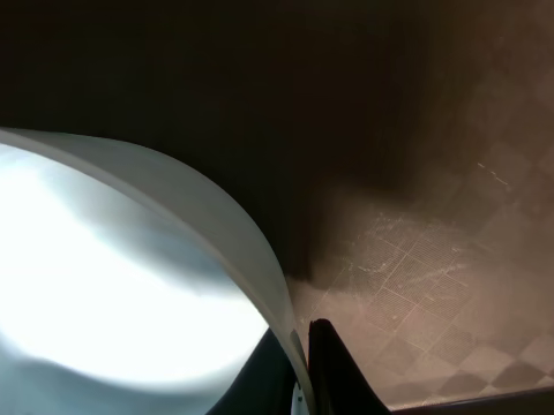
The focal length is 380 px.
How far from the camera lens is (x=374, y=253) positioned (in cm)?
10.4

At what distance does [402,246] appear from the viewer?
0.337 feet

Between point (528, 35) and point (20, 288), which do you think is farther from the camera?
point (20, 288)

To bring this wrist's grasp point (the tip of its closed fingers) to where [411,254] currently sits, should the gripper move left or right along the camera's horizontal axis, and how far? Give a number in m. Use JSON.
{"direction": "right", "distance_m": 0.034}

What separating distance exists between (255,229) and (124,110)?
4.6 cm

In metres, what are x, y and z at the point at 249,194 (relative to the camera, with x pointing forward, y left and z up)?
(0.103, 0.007, 0.004)

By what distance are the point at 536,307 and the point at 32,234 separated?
0.15 meters

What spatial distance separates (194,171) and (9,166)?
49mm

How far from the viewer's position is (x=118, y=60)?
0.09 metres

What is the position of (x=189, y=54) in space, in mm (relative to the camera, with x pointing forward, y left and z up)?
(92, 21, 37)

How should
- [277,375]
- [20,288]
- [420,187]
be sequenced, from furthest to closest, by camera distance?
[20,288] → [420,187] → [277,375]

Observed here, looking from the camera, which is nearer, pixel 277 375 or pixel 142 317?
pixel 277 375

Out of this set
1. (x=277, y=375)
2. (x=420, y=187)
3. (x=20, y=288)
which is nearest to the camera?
(x=277, y=375)

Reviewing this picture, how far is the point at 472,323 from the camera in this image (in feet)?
0.36

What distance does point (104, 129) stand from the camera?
0.10m

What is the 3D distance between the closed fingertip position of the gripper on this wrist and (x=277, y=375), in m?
0.03

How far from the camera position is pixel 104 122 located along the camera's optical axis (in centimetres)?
10.0

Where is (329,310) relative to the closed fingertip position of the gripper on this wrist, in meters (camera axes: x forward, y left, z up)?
(0.018, -0.012, 0.003)

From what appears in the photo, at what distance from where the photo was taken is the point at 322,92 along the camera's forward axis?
9.1 centimetres

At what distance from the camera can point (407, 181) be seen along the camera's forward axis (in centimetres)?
9.6

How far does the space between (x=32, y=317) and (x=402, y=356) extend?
11.8 cm

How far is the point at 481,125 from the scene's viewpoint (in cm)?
8.9

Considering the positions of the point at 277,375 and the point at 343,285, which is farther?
the point at 343,285

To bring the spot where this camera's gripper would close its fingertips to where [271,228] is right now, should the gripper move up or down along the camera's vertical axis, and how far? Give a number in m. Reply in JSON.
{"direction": "up", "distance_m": 0.028}

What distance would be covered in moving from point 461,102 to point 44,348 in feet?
0.48

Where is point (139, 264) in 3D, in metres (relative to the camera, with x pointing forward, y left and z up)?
(0.112, 0.040, -0.017)

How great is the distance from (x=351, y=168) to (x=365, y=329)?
0.05 meters
